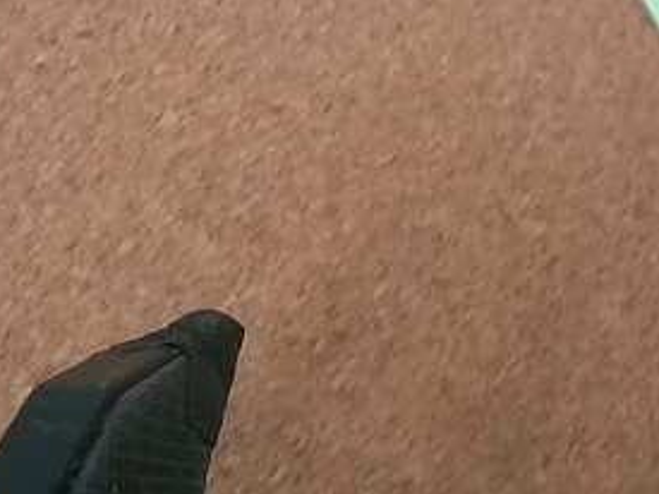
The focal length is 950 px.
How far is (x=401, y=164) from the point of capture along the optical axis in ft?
0.607

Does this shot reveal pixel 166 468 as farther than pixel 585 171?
No

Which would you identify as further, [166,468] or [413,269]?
[413,269]

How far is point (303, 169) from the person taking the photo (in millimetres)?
185

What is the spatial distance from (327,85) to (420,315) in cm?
5.8

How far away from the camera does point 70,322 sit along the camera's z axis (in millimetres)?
167

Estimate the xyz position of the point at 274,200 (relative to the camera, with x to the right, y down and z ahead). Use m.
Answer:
(-0.010, -0.008, 0.181)

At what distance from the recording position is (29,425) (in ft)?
0.257

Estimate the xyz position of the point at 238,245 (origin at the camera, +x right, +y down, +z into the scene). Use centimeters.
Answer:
(-1.6, 0.0, 17.5)

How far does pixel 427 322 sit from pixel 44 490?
101mm

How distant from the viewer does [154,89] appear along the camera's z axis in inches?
7.78

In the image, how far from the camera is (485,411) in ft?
0.507

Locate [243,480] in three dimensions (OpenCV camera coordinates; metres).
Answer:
(-0.013, 0.037, 0.150)

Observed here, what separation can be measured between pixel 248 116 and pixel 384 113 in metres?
0.027

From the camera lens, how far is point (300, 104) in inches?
7.66

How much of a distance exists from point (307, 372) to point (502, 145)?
6.2cm

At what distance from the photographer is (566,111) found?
19.2cm

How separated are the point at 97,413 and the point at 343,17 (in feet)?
0.479

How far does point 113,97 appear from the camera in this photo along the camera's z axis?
0.197 m
